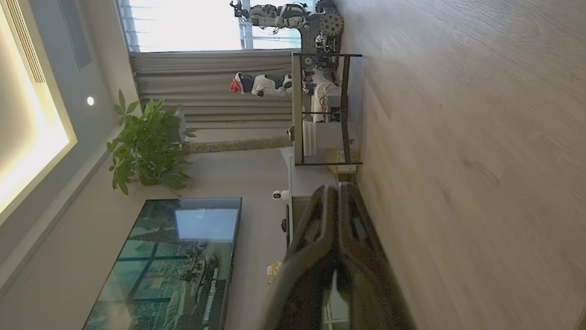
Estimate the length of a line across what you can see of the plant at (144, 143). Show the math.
Real size ~ 76.6 cm
Opposite edges: (111, 141), (186, 147)
Apparent size = sqrt((186 - 111)**2 + (147 - 141)**2) = 75 px
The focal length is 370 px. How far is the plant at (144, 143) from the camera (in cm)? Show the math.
Distance = focal length * real size / apparent size = 370 * 76.6 / 75 = 377.9 cm
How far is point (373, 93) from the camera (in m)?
2.219
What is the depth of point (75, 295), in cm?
253.6
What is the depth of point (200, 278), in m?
2.574
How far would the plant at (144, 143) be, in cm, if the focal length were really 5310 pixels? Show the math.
Distance = focal length * real size / apparent size = 5310 * 76.6 / 75 = 5423.3 cm
